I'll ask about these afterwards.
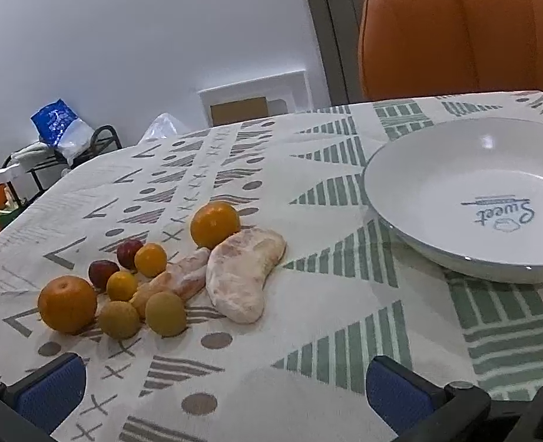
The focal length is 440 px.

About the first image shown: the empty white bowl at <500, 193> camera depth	12 inches
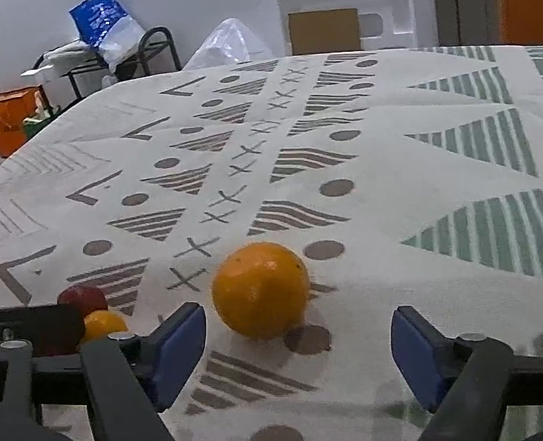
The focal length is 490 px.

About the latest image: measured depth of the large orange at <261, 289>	7 inches
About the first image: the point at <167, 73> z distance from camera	69 inches
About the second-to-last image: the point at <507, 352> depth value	8 inches
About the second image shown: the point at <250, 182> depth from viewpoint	11 inches
